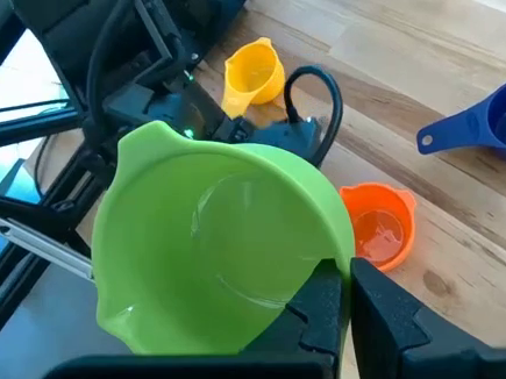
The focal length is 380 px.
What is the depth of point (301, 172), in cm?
11.2
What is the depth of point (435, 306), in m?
0.370
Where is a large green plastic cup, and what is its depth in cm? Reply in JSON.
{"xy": [223, 216], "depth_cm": 14.2}
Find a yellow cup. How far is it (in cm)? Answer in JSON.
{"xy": [254, 70], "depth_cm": 48.3}
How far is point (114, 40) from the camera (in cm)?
23.1
